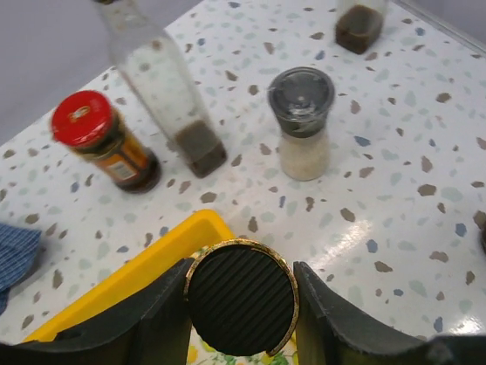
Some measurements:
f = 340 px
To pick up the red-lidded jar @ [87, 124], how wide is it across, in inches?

2 in.

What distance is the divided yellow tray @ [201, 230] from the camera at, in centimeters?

37 cm.

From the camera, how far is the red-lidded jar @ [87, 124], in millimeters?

335 mm.

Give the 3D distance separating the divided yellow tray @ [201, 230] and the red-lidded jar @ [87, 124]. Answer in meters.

0.16 m.

